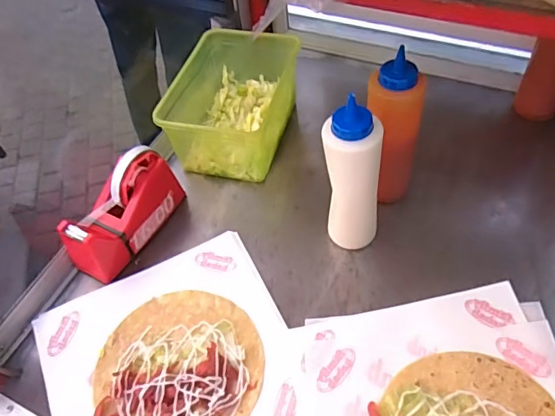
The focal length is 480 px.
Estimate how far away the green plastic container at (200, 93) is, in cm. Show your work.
Endpoints: (223, 28), (224, 177)
Physical size ≈ 21.9 cm
Size in the image = √((224 - 223)² + (177 - 28)²) = 149 px
Distance from the camera = focal length · physical size / size in the image = 480 · 21.9 / 149 = 70.6 cm
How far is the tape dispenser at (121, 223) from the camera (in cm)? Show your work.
Endpoints: (167, 162), (74, 264)
Physical size ≈ 17.1 cm
Size in the image = √((167 - 74)² + (264 - 162)²) = 138 px
Distance from the camera = focal length · physical size / size in the image = 480 · 17.1 / 138 = 59.5 cm
